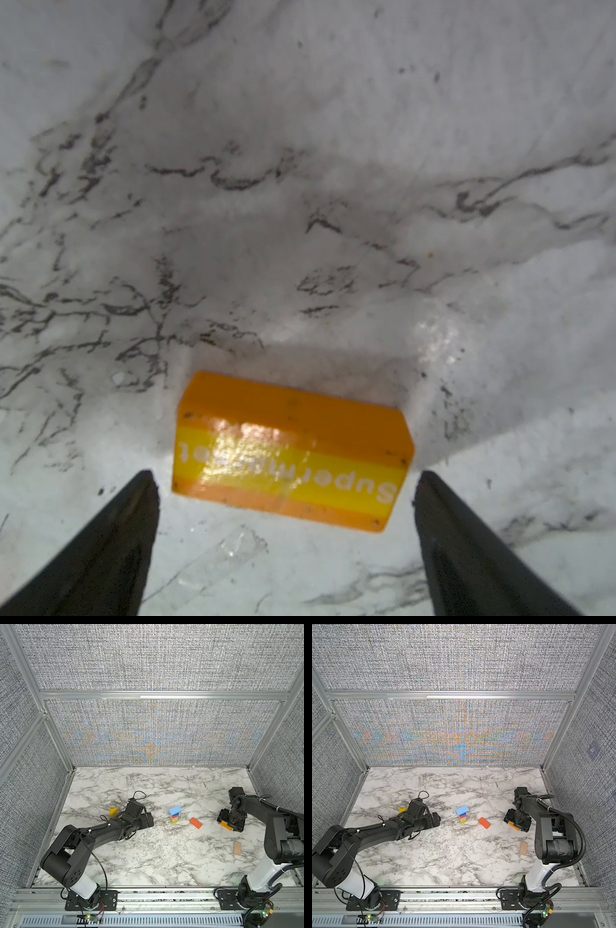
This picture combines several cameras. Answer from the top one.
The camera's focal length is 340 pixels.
1. how to center the jaws on the orange block at x=293, y=453? left or right, up or down, how much
Measure in centimeters.
0.2 centimeters to the right / 1.8 centimeters up
